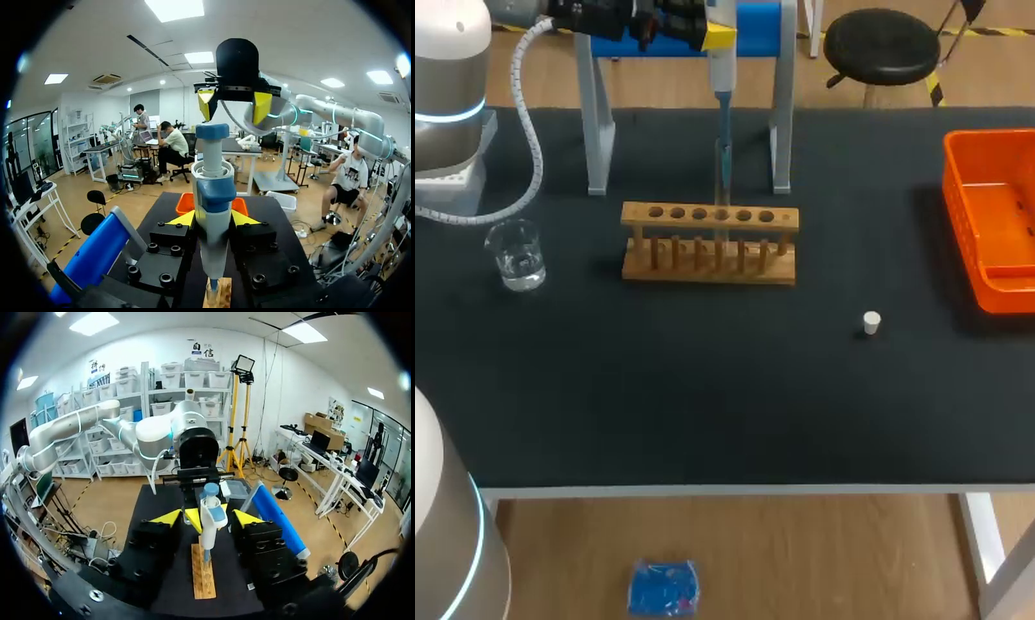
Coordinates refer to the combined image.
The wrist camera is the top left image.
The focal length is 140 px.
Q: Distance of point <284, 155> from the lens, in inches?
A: 90.0 inches
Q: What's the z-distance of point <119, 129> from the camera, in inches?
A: 86.6 inches
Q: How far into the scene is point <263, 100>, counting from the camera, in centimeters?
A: 16.5 centimeters
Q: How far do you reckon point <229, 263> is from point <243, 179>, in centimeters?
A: 246.4 centimeters
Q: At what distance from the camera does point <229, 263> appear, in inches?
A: 14.2 inches
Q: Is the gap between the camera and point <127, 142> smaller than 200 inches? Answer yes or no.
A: Yes
